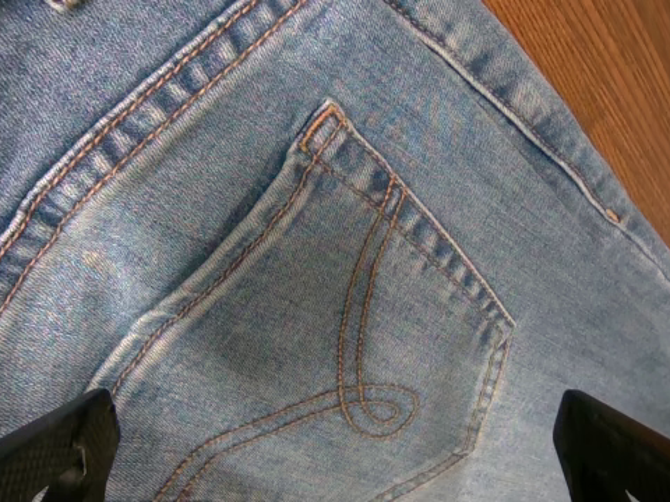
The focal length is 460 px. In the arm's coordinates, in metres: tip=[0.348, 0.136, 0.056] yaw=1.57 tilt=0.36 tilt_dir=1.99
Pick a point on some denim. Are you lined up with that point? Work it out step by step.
Denim: pixel (270, 218)
Spot straight below the gripper: (286, 316)
Gap right in the image ≈ -0.004 m
Gap up in the image ≈ 0.031 m
Image right, in the arm's axes = (cos(yaw), sin(yaw)) = (cos(1.57), sin(1.57)) = (0.001, 1.000)
Image up, in the arm's axes = (-sin(yaw), cos(yaw)) = (-1.000, 0.001)
Move = gap right × image right + gap up × image up = -0.004 × (0.001, 1.000) + 0.031 × (-1.000, 0.001) = (-0.031, -0.004) m
Target = tip + move = (0.348, 0.136) + (-0.031, -0.004) = (0.317, 0.132) m
Length of the move = √((-0.031)² + (-0.004)²) = 0.031 m
Lined up (within 0.02 m)? 0.031 ≥ 0.02, so no
